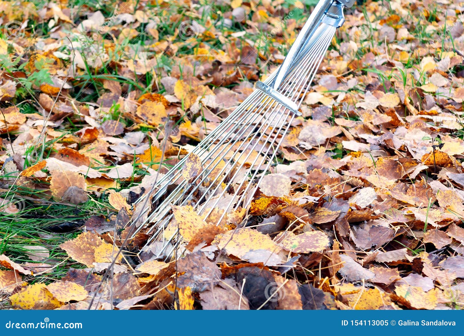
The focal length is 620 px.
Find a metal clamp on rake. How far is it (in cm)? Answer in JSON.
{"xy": [278, 97], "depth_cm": 94.8}
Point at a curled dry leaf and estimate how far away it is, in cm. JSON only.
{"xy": [83, 247], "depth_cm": 84.7}
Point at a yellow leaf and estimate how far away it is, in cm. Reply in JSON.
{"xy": [245, 241], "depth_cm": 75.6}
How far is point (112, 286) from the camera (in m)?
0.778
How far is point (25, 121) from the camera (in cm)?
117.6
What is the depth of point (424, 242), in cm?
85.2
